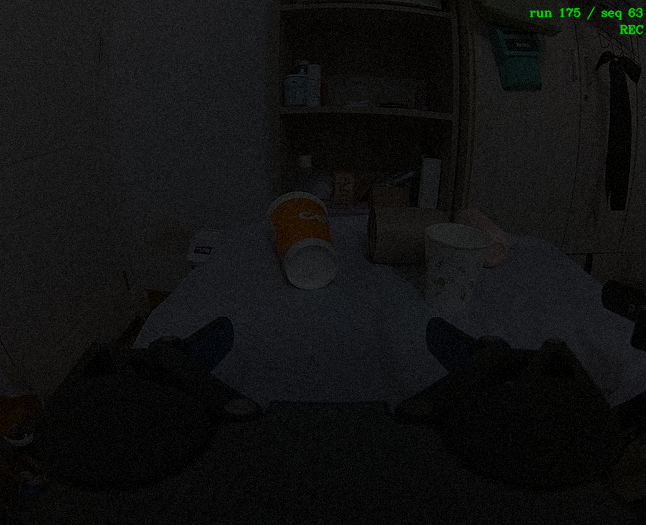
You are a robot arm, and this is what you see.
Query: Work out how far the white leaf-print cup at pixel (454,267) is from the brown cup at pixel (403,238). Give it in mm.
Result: 97 mm
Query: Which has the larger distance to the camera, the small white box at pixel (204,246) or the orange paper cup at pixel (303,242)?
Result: the small white box
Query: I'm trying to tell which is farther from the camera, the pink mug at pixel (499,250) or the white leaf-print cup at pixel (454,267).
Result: the pink mug
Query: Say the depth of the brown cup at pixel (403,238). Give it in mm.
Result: 359 mm
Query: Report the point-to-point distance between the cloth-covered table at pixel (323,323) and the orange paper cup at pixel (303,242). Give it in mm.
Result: 89 mm
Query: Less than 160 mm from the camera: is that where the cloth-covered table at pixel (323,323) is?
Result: no
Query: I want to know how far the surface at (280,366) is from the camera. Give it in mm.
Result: 220 mm
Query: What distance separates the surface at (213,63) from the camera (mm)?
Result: 957 mm
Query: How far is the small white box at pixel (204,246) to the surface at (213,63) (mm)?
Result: 720 mm
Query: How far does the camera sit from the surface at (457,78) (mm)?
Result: 642 mm
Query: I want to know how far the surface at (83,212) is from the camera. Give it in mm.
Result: 938 mm
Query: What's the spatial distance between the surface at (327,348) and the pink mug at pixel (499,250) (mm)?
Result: 280 mm
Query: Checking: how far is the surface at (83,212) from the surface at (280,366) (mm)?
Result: 1231 mm
